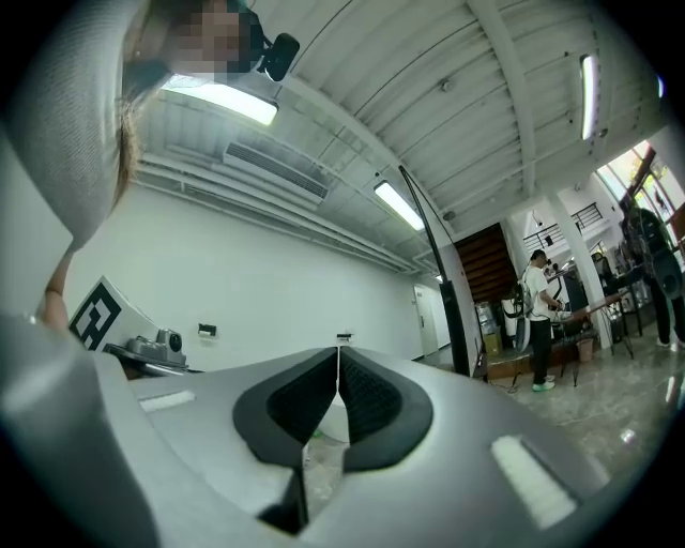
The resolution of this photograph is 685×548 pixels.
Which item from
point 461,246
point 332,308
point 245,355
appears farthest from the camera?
point 461,246

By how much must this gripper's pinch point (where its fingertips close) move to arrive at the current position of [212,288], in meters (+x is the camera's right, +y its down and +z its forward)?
(-1.241, 0.124, 1.214)

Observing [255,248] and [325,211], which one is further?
[325,211]

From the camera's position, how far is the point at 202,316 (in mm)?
1181

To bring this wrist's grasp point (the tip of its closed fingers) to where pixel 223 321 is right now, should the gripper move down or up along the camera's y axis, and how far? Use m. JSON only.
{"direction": "down", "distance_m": 0.432}

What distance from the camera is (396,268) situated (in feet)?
11.720

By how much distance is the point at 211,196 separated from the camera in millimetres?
1509

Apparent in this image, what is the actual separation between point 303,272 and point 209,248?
113.5 cm

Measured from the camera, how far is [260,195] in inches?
61.22

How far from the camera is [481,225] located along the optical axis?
2195 mm

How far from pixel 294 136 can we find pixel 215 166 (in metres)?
0.820

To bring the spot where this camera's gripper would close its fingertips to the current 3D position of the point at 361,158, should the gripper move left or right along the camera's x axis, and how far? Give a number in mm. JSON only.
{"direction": "right", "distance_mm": 221}

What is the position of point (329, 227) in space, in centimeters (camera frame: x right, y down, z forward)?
(-15.8, -56.0, 206.4)

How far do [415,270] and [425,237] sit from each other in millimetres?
985

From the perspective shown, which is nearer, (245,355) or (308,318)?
(245,355)

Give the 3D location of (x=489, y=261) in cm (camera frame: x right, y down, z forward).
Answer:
(313.9, -18.1, 270.8)

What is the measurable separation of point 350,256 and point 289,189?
1504 mm

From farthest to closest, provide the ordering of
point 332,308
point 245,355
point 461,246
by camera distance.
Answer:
1. point 461,246
2. point 332,308
3. point 245,355

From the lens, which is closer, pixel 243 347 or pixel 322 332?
pixel 243 347

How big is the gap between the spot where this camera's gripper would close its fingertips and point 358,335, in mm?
2351

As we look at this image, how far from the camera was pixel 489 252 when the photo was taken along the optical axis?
2.611 metres

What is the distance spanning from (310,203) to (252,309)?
135.8 cm

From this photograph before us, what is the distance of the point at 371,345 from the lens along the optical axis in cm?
236.6

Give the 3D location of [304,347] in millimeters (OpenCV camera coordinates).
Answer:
(-418, 878, 1712)

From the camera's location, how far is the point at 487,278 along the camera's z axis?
9.503ft

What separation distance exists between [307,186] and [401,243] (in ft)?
7.291

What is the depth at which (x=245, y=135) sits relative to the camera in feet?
3.728
